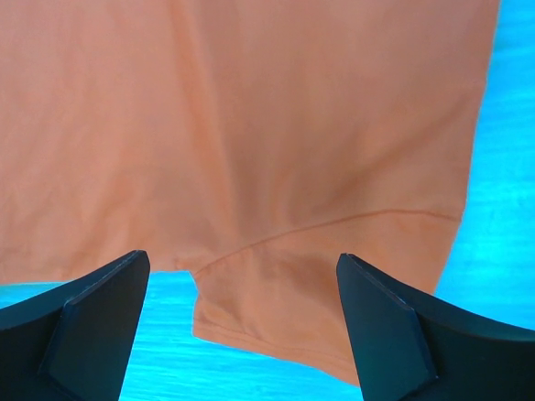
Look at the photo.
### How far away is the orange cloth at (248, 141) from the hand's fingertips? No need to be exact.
11 cm

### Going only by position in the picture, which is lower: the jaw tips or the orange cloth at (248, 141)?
the jaw tips

